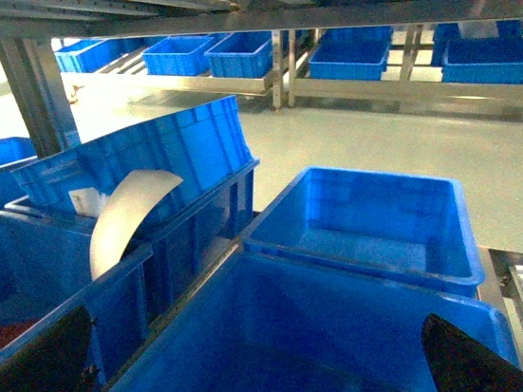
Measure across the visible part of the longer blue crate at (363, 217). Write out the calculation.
Actual size ≈ 32.4 cm
Edge pixels: (276, 199), (473, 241)
Size in the image = √((473 - 276)² + (241 - 199)²) = 201 px
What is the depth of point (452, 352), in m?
0.087
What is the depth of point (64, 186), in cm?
68.3
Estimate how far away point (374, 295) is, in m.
0.479
